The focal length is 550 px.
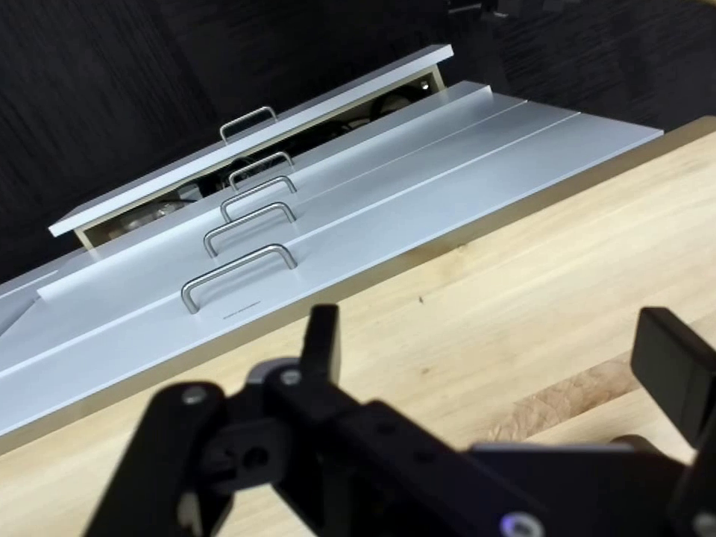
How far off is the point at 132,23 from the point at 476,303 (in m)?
1.017

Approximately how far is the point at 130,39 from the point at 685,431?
123.3cm

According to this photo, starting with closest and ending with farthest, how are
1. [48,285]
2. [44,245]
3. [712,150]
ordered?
[712,150] → [48,285] → [44,245]

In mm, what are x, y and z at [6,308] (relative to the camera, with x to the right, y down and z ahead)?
(-548, 63, 886)

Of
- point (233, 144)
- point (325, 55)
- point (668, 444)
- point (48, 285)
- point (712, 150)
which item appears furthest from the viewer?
point (325, 55)

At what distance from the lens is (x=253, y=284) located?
1.715 ft

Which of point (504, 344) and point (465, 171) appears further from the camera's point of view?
point (465, 171)

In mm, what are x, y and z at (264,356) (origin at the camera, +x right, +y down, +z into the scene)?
(-70, 66, 414)

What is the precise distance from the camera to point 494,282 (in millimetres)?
412

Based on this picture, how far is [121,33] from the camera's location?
1.118 m

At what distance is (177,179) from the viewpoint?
3.240 feet

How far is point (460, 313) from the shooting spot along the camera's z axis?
1.376ft

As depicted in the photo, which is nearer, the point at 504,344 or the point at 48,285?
the point at 504,344

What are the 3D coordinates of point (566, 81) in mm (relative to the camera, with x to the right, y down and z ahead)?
(479, -430, 1236)

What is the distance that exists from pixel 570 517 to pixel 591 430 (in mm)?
451

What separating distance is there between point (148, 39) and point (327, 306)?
3.795 ft

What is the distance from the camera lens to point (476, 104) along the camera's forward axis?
804mm

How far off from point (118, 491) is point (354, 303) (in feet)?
1.061

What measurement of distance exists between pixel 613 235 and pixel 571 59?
970 mm

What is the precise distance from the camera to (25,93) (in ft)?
3.758

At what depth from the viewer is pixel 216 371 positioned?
0.415 meters

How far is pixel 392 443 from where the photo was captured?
87 mm

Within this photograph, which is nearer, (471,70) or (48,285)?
(48,285)
